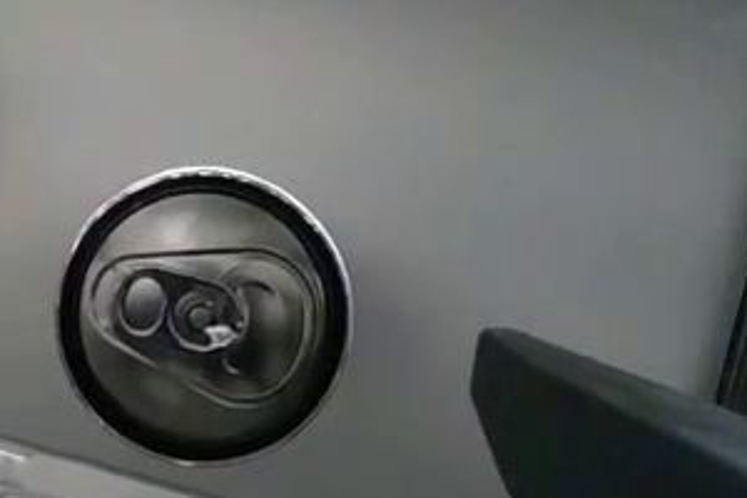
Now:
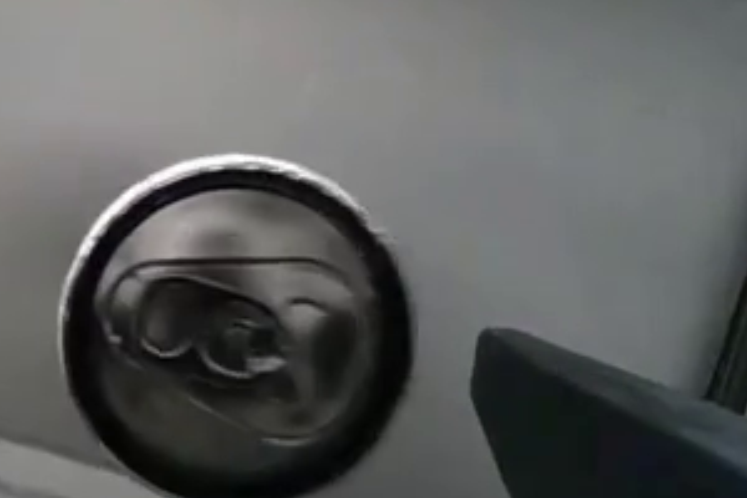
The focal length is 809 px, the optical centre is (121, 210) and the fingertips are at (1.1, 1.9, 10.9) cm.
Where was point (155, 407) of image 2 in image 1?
[138, 373]
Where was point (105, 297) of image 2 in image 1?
[91, 288]
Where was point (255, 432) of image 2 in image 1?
[218, 397]
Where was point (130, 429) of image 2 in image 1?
[119, 392]
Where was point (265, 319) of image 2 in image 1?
[223, 301]
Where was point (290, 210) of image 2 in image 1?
[241, 208]
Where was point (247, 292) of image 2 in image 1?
[207, 278]
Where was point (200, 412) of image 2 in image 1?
[172, 382]
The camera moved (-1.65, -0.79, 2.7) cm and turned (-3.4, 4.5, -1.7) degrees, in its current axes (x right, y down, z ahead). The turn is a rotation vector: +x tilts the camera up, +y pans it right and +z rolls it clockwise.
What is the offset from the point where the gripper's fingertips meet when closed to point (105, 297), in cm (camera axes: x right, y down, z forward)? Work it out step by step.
In image 1: (91, 288)
Lens distortion: small
Without the rotation = (91, 288) rotated by (3.4, -4.5, 1.7) degrees = (26, 238)
Shift in x = 26 - 105 = -79 px
Pixels from centre = 26 - 121 = -95 px
Depth = (focal length * move right - pixels from centre * move ahead) / shift = (809 * (-1.65) - (-95) * 2.7) / (-79) = (-1334.85 - (-256.5)) / (-79) = -1078.35 / (-79) = 13.6 cm
Right of the camera = (x - centre x) * depth / focal length = (105 - 121) * 13.6 / 809 = -0.3 cm
Down from the camera = (y - centre y) * depth / focal length = (297 - 210) * 13.6 / 809 = 1.5 cm
Offset = (right, down, depth) - fingertips = (-0.3, 1.5, 13.6) - (1.1, 1.9, 10.9) = (-1.4, -0.4, 2.7) cm
Would closing now pinch that exact spot? no
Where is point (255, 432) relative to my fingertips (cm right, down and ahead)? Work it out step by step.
In image 1: (218, 397)
Lens distortion: small
Without the rotation = (218, 397) rotated by (3.4, -4.5, 1.7) degrees = (148, 348)
Shift in x = 148 - 255 = -107 px
Pixels from centre = 148 - 121 = 27 px
Depth = (focal length * move right - pixels from centre * move ahead) / shift = (809 * (-1.65) - 27 * 2.7) / (-107) = (-1334.85 - 72.9) / (-107) = -1407.75 / (-107) = 13.2 cm
Right of the camera = (x - centre x) * depth / focal length = (255 - 121) * 13.2 / 809 = 2.2 cm
Down from the camera = (y - centre y) * depth / focal length = (432 - 210) * 13.2 / 809 = 3.6 cm
Offset = (right, down, depth) - fingertips = (2.2, 3.6, 13.2) - (1.1, 1.9, 10.9) = (1.1, 1.7, 2.3) cm
Would closing now pinch that exact spot? no
